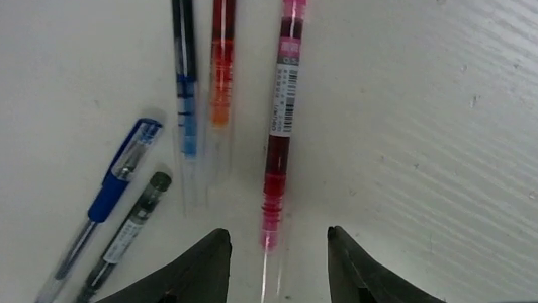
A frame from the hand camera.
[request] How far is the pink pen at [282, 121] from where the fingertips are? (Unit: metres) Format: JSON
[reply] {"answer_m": 0.052}
